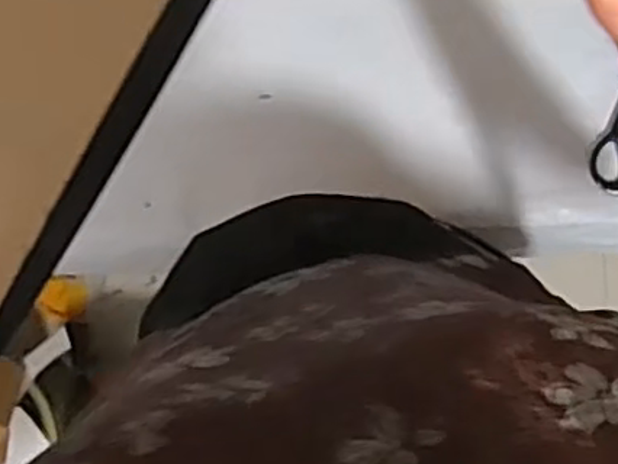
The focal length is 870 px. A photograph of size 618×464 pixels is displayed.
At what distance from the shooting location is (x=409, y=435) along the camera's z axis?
26.7 cm

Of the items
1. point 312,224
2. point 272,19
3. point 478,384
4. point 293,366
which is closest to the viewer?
point 478,384

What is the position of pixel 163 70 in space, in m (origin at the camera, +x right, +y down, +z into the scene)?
(-0.052, -0.058, 0.318)

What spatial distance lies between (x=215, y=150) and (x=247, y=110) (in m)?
0.043

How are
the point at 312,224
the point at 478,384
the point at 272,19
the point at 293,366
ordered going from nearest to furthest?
the point at 478,384
the point at 293,366
the point at 312,224
the point at 272,19

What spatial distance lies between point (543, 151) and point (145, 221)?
0.350 meters

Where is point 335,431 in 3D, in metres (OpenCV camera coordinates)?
(0.009, 0.062, 0.278)

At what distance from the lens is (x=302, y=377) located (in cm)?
31.8

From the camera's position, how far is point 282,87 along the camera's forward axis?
75.2 centimetres

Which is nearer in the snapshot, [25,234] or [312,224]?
[25,234]

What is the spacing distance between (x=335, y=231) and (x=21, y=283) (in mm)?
265

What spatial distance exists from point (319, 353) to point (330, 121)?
45.1 centimetres

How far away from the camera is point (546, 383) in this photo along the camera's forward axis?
0.274 m

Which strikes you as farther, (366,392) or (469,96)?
(469,96)

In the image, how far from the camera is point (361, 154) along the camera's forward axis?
0.771 metres

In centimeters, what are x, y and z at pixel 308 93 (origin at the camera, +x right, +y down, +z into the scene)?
(0.0, -12.1, 75.4)

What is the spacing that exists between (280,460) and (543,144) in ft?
1.784

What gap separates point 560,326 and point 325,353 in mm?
89

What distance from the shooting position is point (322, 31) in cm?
73.4

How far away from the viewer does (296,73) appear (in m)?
0.748

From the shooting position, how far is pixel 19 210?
336 millimetres

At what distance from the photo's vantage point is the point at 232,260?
0.597m

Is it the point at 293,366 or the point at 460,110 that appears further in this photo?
the point at 460,110
